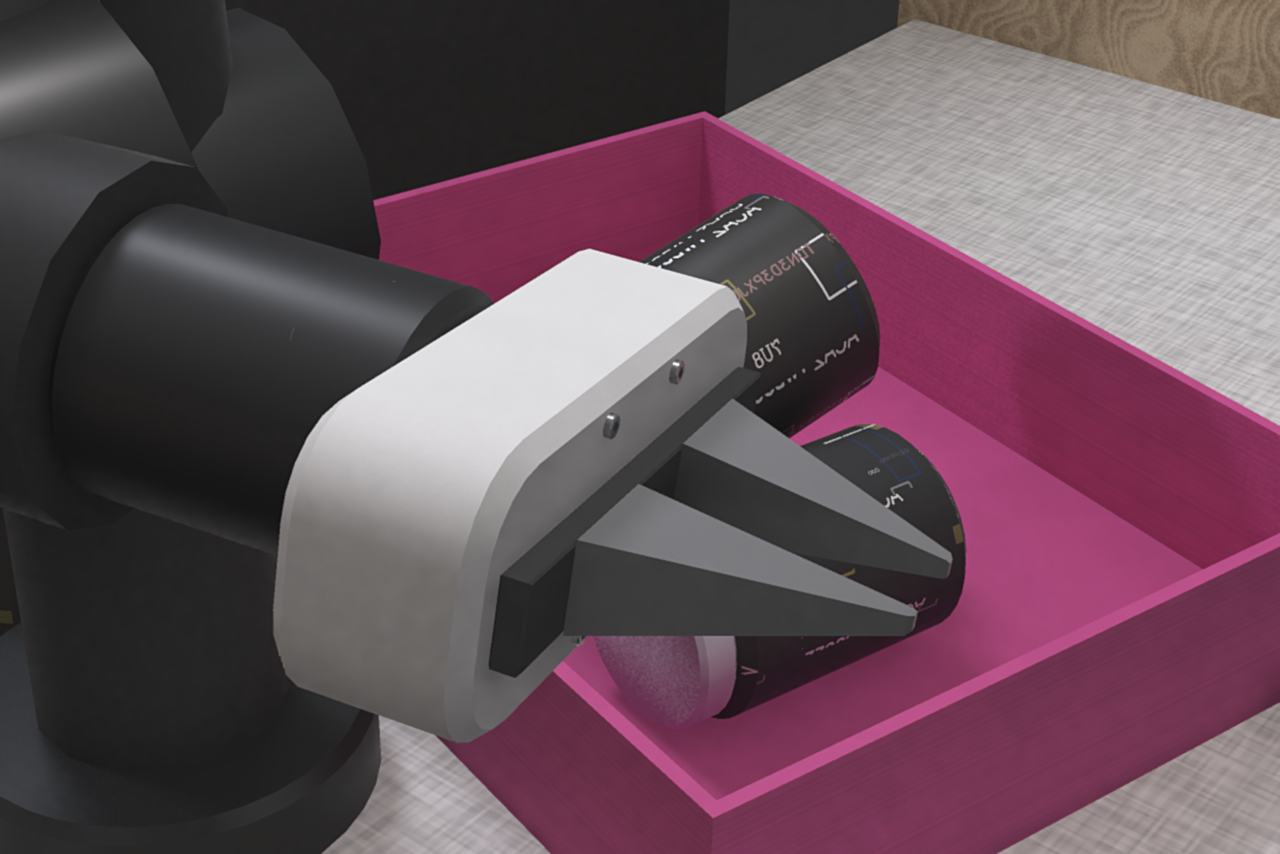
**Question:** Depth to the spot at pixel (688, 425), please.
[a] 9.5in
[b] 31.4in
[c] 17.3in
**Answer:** [c]

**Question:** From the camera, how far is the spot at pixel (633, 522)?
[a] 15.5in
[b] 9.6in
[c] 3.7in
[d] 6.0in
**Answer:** [a]

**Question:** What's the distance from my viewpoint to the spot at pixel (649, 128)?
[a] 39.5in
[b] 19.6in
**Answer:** [a]

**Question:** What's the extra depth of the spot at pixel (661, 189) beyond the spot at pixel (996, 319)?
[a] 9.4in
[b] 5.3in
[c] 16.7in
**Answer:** [b]

